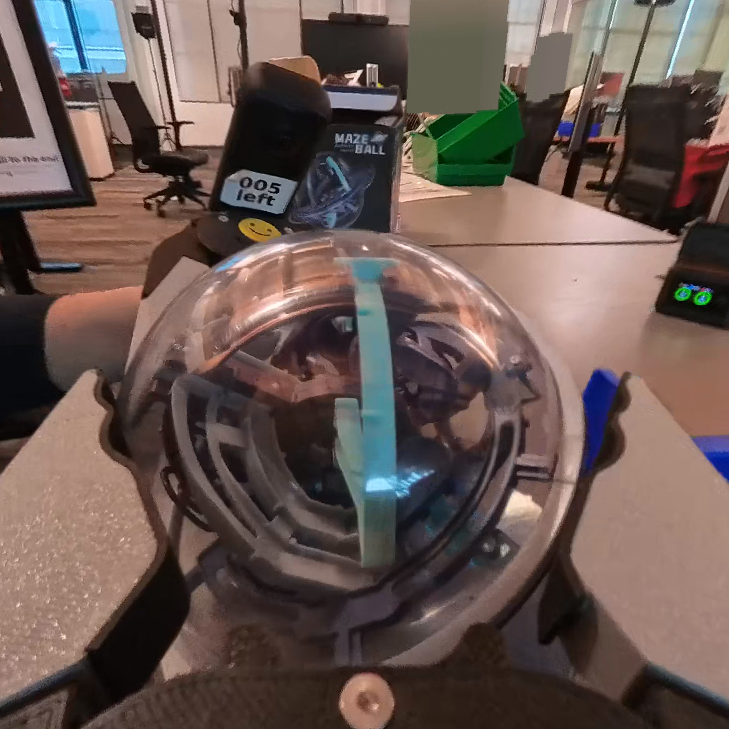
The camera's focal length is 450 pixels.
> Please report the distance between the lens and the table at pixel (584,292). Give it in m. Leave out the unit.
0.554
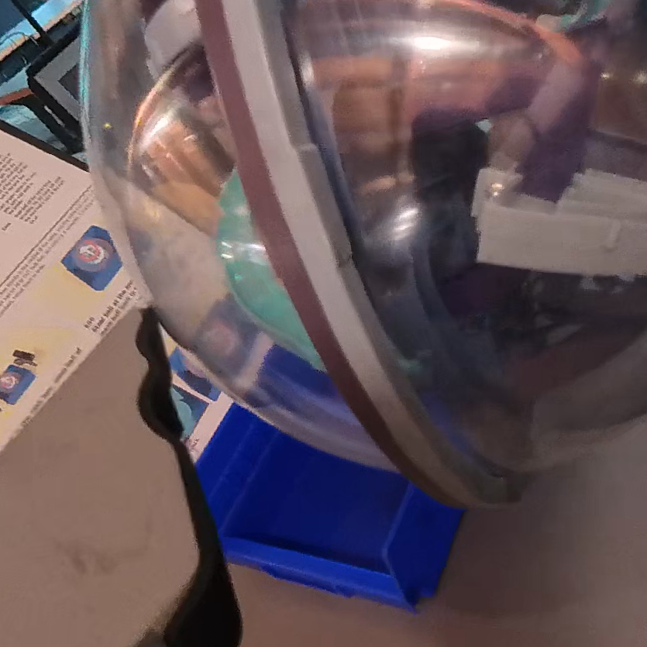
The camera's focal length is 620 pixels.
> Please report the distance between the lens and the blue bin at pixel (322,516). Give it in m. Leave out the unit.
0.572
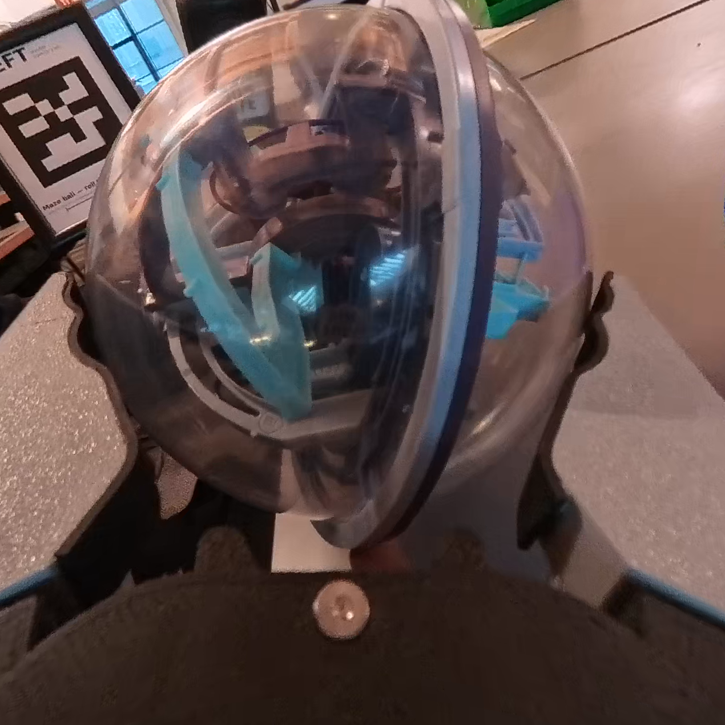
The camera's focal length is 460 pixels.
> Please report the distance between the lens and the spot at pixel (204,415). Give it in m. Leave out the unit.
0.110
